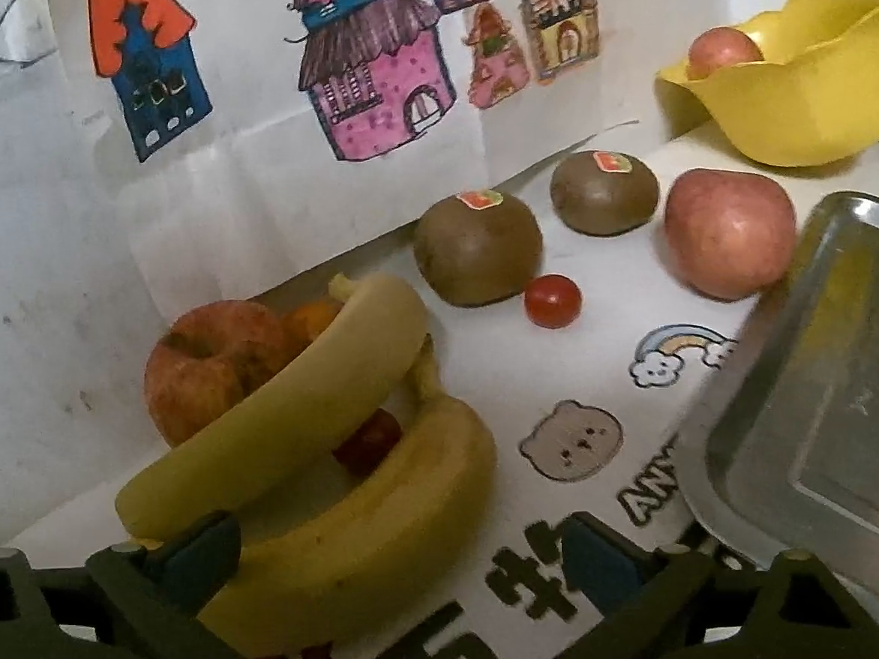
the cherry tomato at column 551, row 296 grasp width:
1 inch
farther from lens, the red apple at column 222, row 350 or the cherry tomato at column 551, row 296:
the cherry tomato
